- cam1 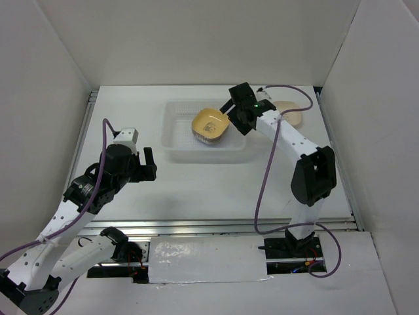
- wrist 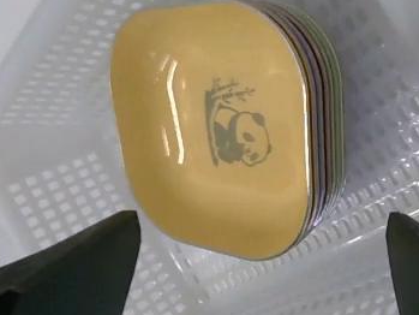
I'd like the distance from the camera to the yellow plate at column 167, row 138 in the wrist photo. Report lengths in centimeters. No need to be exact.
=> 32 cm
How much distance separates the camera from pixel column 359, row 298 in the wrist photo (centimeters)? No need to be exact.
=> 27 cm
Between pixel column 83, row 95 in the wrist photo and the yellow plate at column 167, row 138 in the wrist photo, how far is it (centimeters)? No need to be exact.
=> 10 cm
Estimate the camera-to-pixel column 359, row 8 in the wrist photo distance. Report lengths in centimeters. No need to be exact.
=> 27 cm
